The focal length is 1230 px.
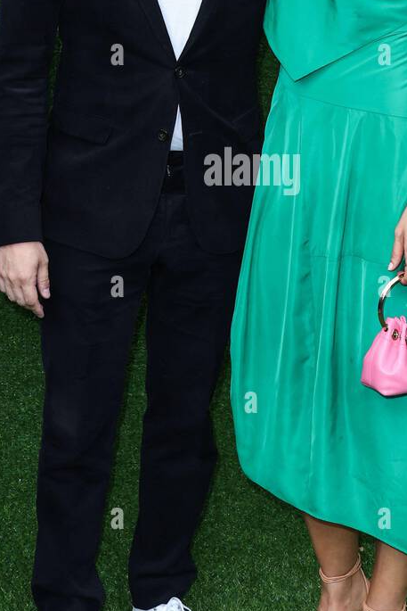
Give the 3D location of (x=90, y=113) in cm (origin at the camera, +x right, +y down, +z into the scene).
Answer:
(-26, -43, 277)

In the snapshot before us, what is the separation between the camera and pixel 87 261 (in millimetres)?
2873

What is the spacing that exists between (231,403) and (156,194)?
821 millimetres

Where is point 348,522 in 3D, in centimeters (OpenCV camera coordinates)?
(34, 50, 289)

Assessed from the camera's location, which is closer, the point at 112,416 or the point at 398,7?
the point at 398,7

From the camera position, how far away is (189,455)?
10.5 feet

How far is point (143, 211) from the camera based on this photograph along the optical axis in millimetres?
2798

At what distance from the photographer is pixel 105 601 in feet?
11.6

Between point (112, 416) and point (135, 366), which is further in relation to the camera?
point (135, 366)

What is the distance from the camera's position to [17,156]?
2.81 metres

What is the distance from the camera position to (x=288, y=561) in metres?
3.73

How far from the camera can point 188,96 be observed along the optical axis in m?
2.72

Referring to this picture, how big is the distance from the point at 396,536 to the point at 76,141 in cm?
116

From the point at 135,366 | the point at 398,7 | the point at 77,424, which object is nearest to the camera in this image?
the point at 398,7

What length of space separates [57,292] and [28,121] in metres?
0.41

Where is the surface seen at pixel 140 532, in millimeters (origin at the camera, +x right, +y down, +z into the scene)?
(-166, 600, 3337)

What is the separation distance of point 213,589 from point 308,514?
754 millimetres

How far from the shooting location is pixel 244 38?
2.76 metres

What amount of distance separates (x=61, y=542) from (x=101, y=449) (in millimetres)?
267

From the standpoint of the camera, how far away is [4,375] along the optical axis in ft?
11.8

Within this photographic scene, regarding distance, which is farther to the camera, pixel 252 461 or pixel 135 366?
pixel 135 366

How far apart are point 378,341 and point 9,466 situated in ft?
4.72

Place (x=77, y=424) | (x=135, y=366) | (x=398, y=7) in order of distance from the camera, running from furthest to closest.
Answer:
1. (x=135, y=366)
2. (x=77, y=424)
3. (x=398, y=7)
